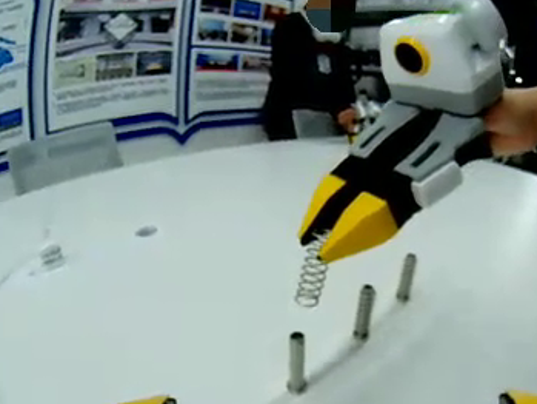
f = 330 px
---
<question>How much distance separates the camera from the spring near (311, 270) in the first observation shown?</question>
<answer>About 201 millimetres</answer>
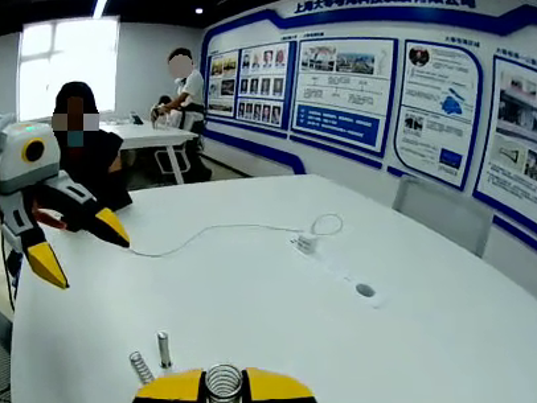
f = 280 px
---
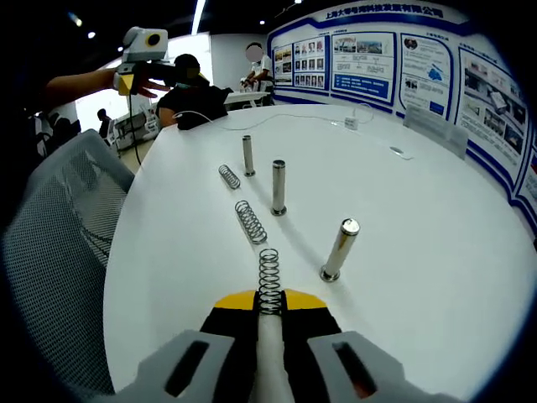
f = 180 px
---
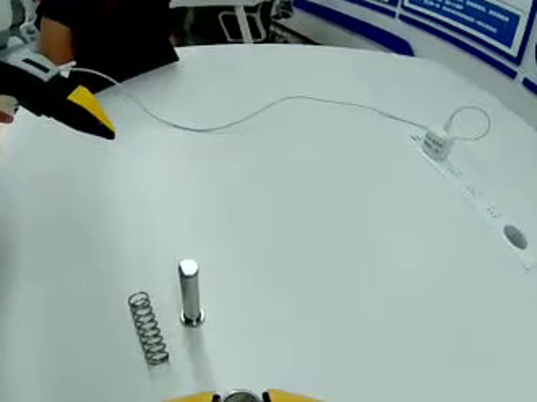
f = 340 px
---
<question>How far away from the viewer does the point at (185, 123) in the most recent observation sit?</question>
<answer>About 433 millimetres</answer>
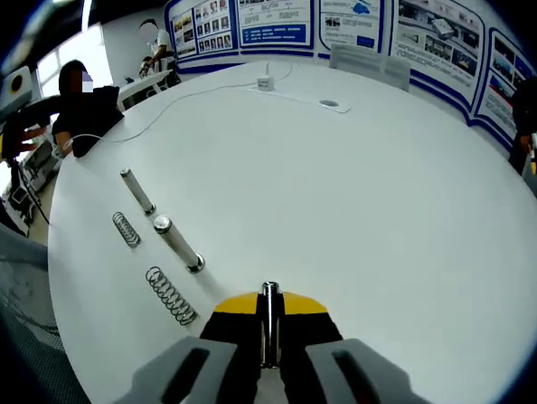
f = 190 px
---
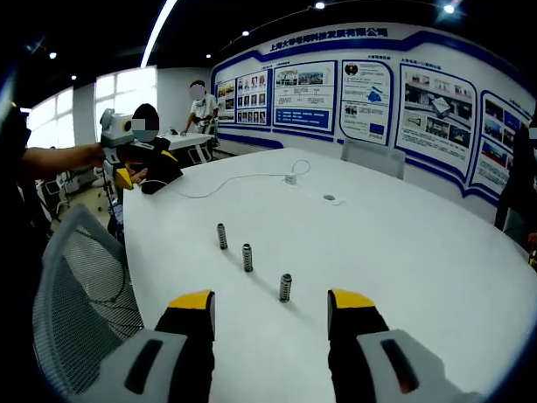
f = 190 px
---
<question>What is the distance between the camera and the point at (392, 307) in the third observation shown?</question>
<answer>About 100 millimetres</answer>
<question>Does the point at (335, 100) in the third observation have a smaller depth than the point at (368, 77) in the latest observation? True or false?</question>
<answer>False</answer>
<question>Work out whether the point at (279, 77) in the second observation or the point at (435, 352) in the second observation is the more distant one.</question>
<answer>The point at (279, 77) in the second observation</answer>
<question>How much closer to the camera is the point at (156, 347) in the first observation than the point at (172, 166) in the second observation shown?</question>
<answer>1978 millimetres</answer>
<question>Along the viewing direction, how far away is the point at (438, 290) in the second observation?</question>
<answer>About 534 millimetres</answer>
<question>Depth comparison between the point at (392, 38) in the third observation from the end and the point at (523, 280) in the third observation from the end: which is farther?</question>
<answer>The point at (392, 38) in the third observation from the end</answer>
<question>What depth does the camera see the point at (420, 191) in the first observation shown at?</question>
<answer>About 171 millimetres</answer>
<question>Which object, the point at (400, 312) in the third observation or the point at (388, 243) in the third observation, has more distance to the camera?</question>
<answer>The point at (388, 243) in the third observation</answer>
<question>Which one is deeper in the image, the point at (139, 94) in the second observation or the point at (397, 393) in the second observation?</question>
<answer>The point at (139, 94) in the second observation</answer>
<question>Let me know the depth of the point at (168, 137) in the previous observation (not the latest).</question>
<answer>About 292 millimetres</answer>
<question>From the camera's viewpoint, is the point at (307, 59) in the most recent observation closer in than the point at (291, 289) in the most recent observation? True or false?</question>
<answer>False</answer>
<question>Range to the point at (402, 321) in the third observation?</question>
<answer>About 88 millimetres</answer>
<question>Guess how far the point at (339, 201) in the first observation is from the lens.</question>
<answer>About 205 millimetres</answer>
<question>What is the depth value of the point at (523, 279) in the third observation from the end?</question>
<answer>About 291 millimetres</answer>
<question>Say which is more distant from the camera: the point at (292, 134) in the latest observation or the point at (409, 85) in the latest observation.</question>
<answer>The point at (292, 134) in the latest observation</answer>
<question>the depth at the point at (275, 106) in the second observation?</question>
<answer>About 3218 millimetres</answer>
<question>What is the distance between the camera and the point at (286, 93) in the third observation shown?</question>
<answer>About 3506 millimetres</answer>
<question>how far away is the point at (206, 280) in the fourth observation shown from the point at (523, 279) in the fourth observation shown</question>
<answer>About 330 millimetres</answer>
